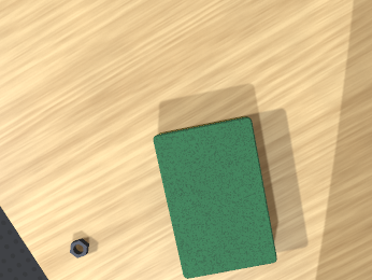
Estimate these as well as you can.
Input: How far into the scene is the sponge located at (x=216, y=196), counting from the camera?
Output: 32.0 centimetres
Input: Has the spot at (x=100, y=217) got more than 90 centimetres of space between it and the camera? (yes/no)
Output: no
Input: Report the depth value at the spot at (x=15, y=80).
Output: 34.8 centimetres
